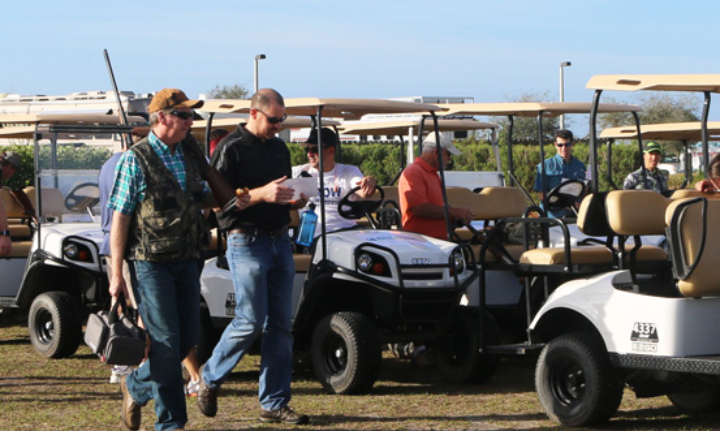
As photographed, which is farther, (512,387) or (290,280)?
(512,387)

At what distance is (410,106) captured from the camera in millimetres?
9293

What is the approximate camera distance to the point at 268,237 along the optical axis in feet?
23.4

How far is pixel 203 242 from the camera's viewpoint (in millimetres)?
6573

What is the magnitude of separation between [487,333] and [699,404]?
1.39m

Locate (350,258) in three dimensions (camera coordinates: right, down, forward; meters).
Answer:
(-0.05, 0.25, 8.49)

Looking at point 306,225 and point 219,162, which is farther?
point 306,225

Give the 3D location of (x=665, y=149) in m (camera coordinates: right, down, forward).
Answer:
(5.03, -1.10, 23.83)

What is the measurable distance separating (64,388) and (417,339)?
2.12 meters

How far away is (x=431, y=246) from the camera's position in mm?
8648

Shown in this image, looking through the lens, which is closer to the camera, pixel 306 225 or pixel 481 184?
pixel 306 225

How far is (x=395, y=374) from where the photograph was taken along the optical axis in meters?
9.37

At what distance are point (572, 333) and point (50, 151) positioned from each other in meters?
5.82

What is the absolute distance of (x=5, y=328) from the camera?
12.3 metres

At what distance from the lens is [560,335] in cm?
752

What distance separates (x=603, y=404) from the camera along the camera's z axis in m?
7.01

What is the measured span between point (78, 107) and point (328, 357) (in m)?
22.9

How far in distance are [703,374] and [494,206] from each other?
148 inches

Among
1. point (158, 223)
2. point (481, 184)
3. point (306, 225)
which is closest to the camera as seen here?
point (158, 223)

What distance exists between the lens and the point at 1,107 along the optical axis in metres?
27.9

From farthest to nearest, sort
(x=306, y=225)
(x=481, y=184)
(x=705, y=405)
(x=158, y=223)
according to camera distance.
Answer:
(x=481, y=184) > (x=306, y=225) > (x=705, y=405) > (x=158, y=223)

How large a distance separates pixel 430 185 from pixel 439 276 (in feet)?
3.29

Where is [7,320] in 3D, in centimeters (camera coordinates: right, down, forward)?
(-315, 94, 1279)
